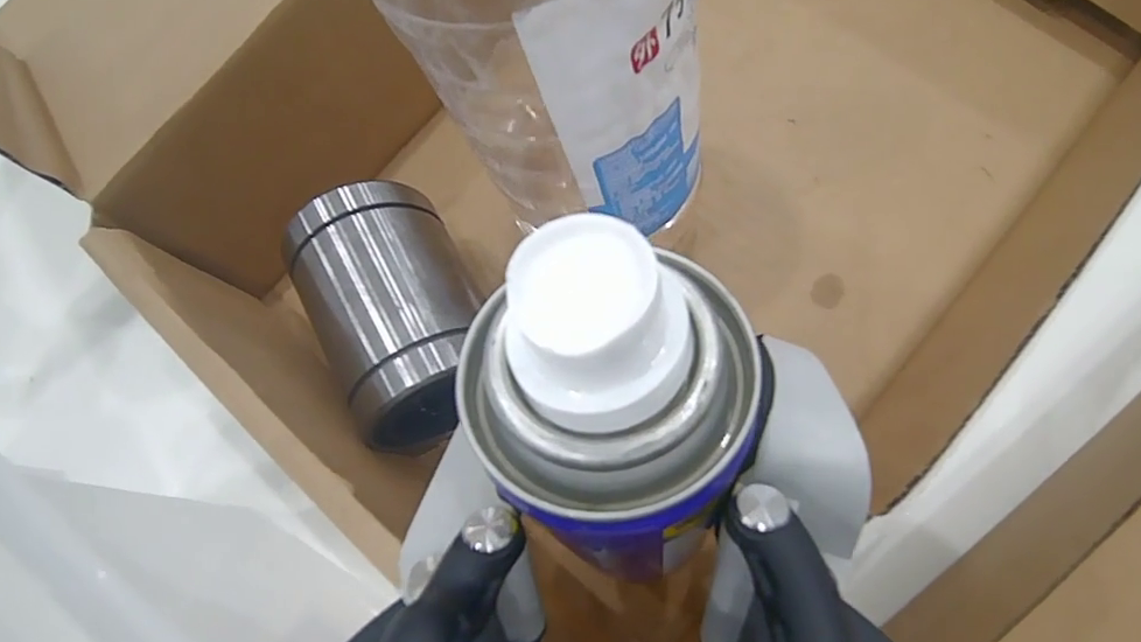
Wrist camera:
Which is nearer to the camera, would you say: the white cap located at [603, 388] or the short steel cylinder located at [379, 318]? Looks like the white cap.
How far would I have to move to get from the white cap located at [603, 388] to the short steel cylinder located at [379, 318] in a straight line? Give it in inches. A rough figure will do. Straight line: 4 inches.
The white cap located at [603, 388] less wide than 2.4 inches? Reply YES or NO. YES.
